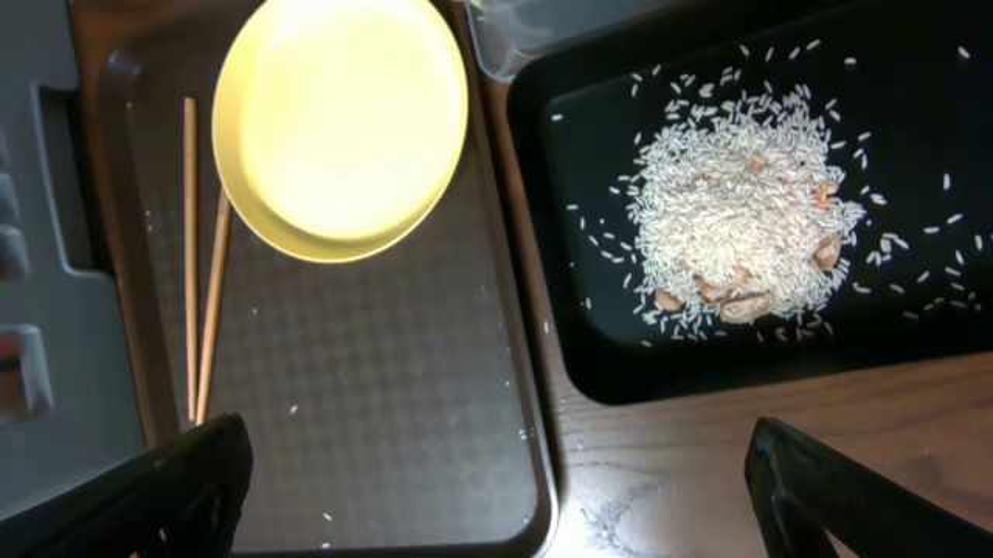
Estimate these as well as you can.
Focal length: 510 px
fingertip distance (the black tray @ (x=916, y=332)): 26.5 cm
